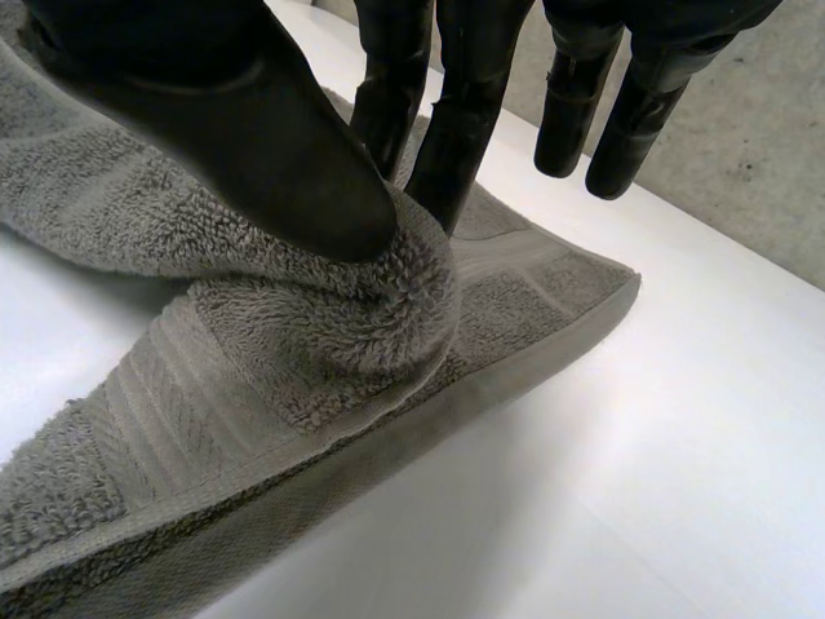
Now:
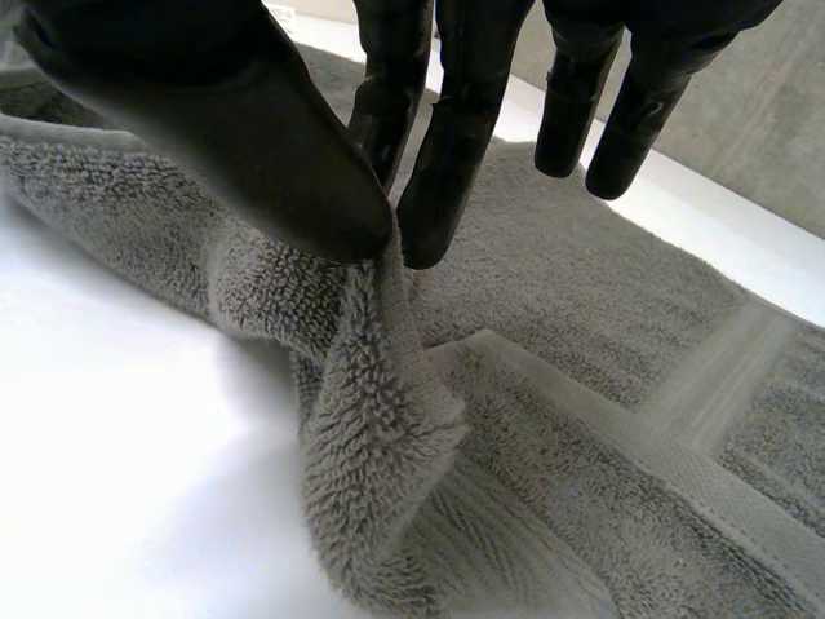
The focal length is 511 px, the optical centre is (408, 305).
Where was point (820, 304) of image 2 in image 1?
[643, 248]
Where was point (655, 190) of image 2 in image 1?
[514, 154]
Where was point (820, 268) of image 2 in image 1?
[649, 219]
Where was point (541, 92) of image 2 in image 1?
hidden
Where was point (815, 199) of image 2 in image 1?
[649, 160]
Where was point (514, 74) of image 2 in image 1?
hidden
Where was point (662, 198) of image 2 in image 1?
[520, 160]
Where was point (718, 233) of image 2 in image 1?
[566, 191]
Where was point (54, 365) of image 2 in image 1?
out of view
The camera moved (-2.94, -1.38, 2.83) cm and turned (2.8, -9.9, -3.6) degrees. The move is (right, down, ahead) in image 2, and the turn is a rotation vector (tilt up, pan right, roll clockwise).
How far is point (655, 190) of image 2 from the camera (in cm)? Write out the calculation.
In image 1: (514, 154)
Lens distortion: small
With the camera's turn undone = (514, 154) rotated by (-2.8, 9.9, 3.6) degrees = (617, 183)
Disparity in x = 617 - 655 = -38 px
Pixels from centre = 617 - 408 = 209 px
Depth = (focal length · move right - pixels from centre · move ahead) / disparity = (511 · (-2.94) - 209 · 2.83) / (-38) = (-1502.34 - 591.47) / (-38) = -2093.81 / (-38) = 55.1 cm
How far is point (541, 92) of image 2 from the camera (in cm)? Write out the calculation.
In image 1: hidden, so can't triangulate
Estimated depth ≈ 79.2 cm
